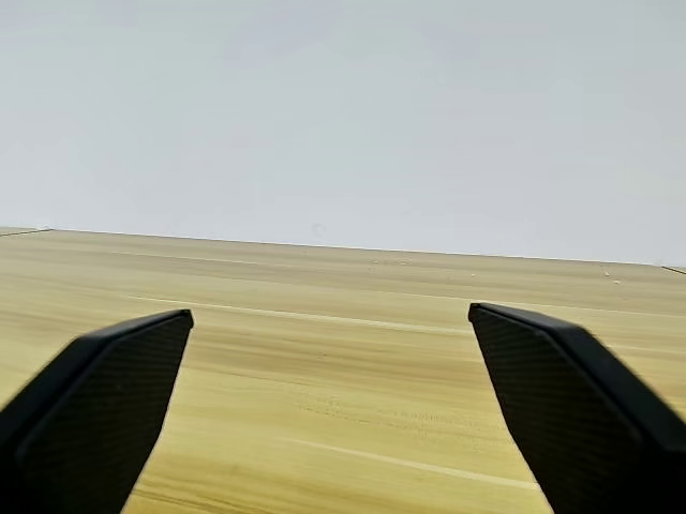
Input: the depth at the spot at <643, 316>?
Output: About 39.0 cm
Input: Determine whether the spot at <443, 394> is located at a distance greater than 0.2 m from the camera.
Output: Yes
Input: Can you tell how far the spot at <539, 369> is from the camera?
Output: About 6.9 cm
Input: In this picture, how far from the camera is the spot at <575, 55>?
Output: About 48.3 cm
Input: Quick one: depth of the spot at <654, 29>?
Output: About 45.1 cm
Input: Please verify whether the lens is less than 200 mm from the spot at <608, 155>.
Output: No
